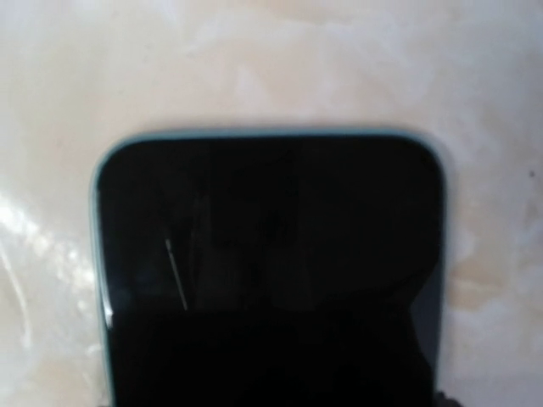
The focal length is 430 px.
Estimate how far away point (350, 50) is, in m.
0.085
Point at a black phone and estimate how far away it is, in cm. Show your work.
Position in the image: (270, 259)
Edges: (99, 267), (443, 267)
Size in the image = 443 − 99 = 344 px
Real size ≈ 7.2 cm
Distance = focal length × real size / size in the image = 430 × 7.2 / 344 = 9.0 cm
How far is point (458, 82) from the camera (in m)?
0.086
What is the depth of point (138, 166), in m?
0.081
